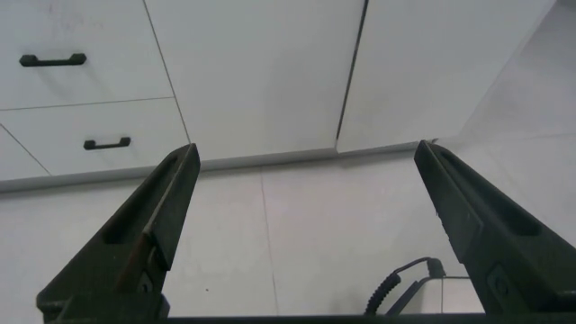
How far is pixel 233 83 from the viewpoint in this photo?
627 millimetres

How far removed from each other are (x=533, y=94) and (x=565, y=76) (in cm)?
26.7

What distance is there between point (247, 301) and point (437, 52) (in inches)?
27.75

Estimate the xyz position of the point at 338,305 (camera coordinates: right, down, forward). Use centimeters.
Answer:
(11.9, 32.3, 67.8)

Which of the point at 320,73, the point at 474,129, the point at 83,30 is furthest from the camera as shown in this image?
the point at 474,129

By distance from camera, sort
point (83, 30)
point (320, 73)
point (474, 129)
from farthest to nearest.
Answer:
point (474, 129), point (320, 73), point (83, 30)

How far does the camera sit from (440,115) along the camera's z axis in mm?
809

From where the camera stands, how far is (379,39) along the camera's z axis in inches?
23.58

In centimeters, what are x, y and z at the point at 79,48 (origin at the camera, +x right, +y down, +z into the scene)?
(-37.0, -21.1, 51.9)

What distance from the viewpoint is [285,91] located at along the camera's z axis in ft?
2.193

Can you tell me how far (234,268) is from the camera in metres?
0.725

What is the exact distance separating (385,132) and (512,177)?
1.585 feet

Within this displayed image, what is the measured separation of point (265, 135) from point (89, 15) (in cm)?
42.8

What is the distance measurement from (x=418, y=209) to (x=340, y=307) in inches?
14.73

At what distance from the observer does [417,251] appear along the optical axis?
0.770 meters

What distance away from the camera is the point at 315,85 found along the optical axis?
0.670 metres

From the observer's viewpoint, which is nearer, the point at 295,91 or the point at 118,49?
the point at 118,49

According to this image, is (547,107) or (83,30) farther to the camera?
(547,107)

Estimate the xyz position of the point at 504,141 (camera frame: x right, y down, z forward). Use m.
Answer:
(0.781, -0.088, 1.047)

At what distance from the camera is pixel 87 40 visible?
51.0 cm

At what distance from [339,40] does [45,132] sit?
674 mm

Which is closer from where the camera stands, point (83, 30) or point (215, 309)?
point (83, 30)

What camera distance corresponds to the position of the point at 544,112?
1163mm
